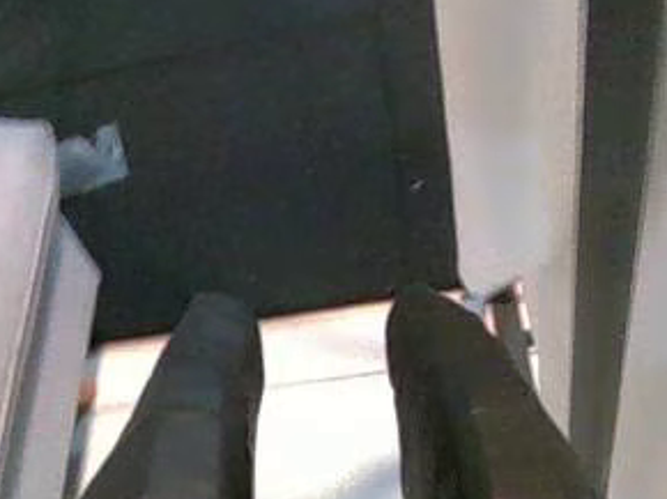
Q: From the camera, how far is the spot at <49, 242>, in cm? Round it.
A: approximately 72 centimetres
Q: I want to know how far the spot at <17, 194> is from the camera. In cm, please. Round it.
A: approximately 71 centimetres
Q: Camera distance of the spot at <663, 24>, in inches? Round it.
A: approximately 8 inches
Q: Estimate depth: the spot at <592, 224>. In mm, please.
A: approximately 253 millimetres
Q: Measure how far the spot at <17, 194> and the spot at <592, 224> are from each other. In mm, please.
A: approximately 551 millimetres
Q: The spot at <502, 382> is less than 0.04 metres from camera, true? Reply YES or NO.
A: NO
